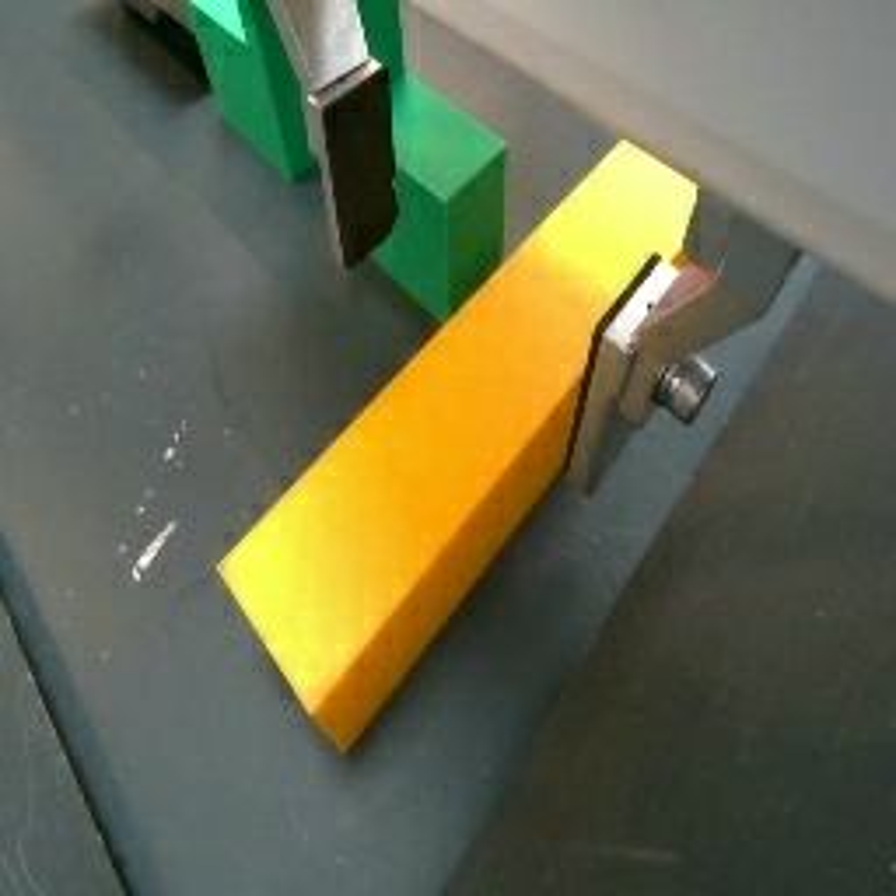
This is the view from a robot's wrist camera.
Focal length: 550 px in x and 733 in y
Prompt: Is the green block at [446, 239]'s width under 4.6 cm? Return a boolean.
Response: True

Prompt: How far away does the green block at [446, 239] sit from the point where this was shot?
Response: I'd estimate 18.0 cm.

